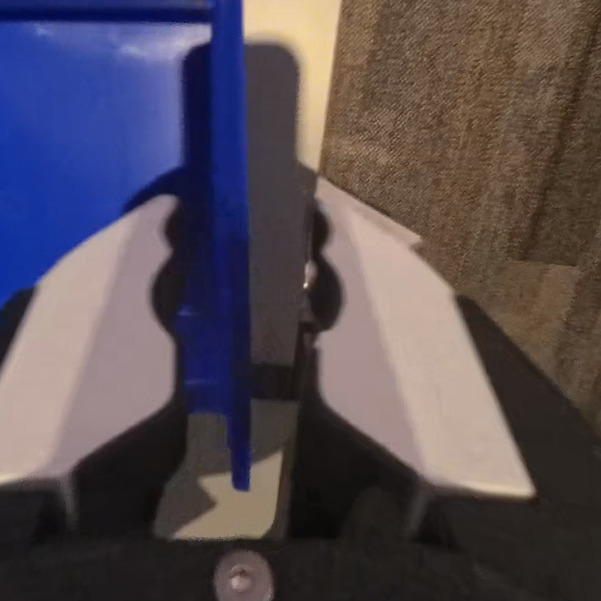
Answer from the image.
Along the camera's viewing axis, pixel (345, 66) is 33.8 inches out.
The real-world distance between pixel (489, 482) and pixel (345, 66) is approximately 35.8 inches.
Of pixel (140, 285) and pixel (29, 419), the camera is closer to pixel (29, 419).
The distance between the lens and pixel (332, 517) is 12.5 inches.
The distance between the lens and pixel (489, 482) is 2.7 inches.
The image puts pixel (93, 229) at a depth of 8.3 inches.
